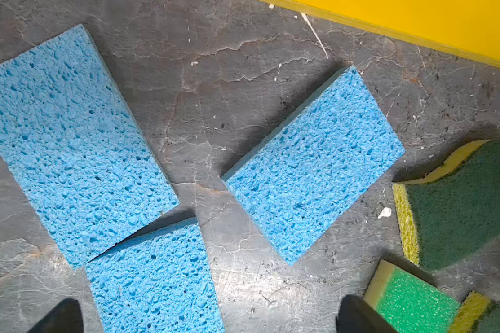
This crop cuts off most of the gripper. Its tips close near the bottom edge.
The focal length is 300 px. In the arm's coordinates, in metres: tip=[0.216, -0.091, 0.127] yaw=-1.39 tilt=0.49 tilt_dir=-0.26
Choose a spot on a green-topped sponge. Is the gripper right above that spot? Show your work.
Green-topped sponge: pixel (474, 197)
Spot straight below the gripper: (175, 222)
Gap right in the image ~ 0.229 m
Gap up in the image ~ 0.009 m
Image right, in the arm's axes = (cos(yaw), sin(yaw)) = (cos(-1.39), sin(-1.39)) = (0.180, -0.984)
Image up, in the arm's axes = (-sin(yaw), cos(yaw)) = (0.984, 0.180)
Move = gap right * image right + gap up * image up = 0.229 * (0.180, -0.984) + 0.009 * (0.984, 0.180) = (0.050, -0.224) m
Target = tip + move = (0.216, -0.091) + (0.050, -0.224) = (0.266, -0.315) m
Length of the move = sqrt(0.050**2 + (-0.224)**2) = 0.230 m
Lined up (within 0.02 m)? 0.230 >= 0.02, so no
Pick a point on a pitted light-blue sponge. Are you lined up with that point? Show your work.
Pitted light-blue sponge: pixel (48, 107)
Spot straight below the gripper: (175, 222)
Gap right in the image ~ -0.074 m
Gap up in the image ~ 0.070 m
Image right, in the arm's axes = (cos(yaw), sin(yaw)) = (cos(-1.39), sin(-1.39)) = (0.180, -0.984)
Image up, in the arm's axes = (-sin(yaw), cos(yaw)) = (0.984, 0.180)
Move = gap right * image right + gap up * image up = -0.074 * (0.180, -0.984) + 0.070 * (0.984, 0.180) = (0.056, 0.085) m
Target = tip + move = (0.216, -0.091) + (0.056, 0.085) = (0.272, -0.006) m
Length of the move = sqrt(0.056**2 + 0.085**2) = 0.102 m
Lined up (within 0.02 m)? 0.102 >= 0.02, so no
